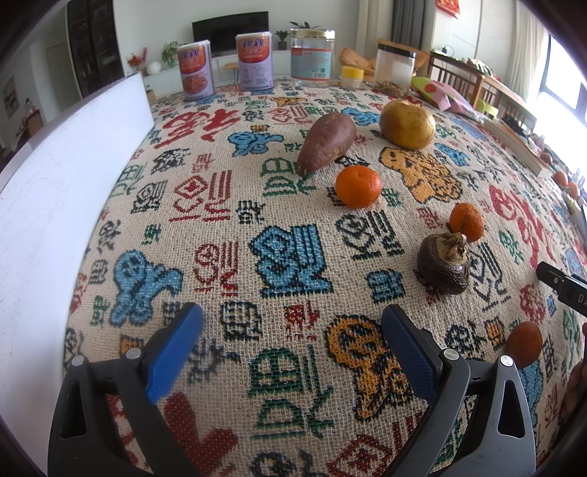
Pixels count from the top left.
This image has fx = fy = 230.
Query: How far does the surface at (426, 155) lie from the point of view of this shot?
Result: 8.6 in
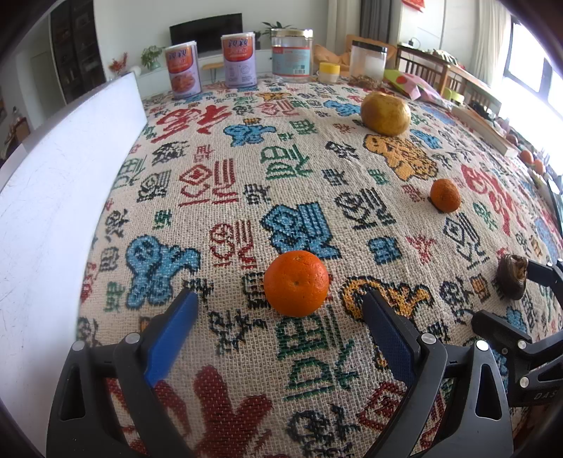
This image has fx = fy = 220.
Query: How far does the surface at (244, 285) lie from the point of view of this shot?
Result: 4.7 in
